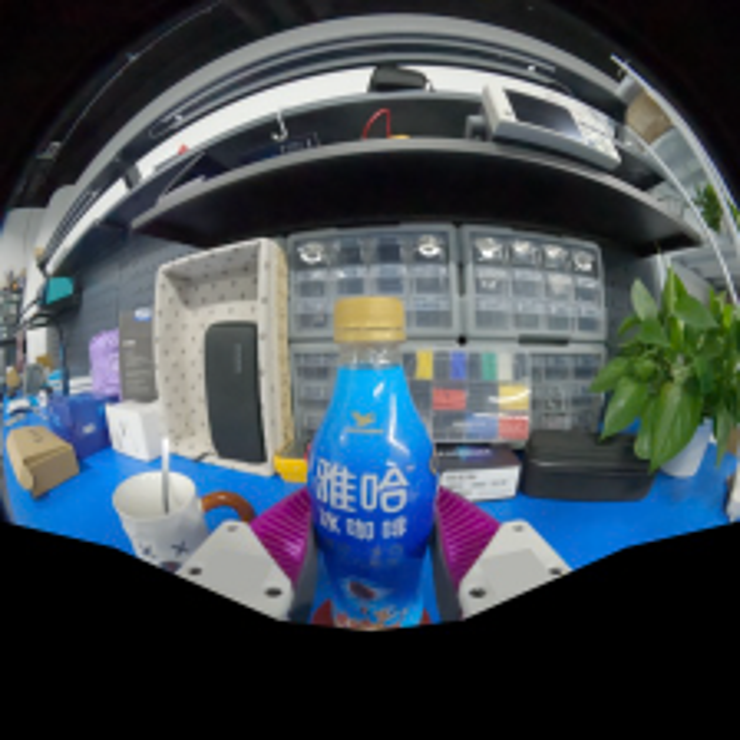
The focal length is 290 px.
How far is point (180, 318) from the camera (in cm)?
45.9
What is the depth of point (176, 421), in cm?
45.2
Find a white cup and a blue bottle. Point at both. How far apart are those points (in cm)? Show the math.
White cup: at (156, 510), depth ≈ 18.2 cm
Blue bottle: at (371, 490), depth ≈ 9.2 cm
Offset across the image ≈ 21.7 cm
Depth offset = 18.2 − 9.2 = 9.0 cm
Distance = √(offset across the image² + depth offset²) = √(21.7² + 9.0²) = 23.5 cm
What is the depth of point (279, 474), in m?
0.396
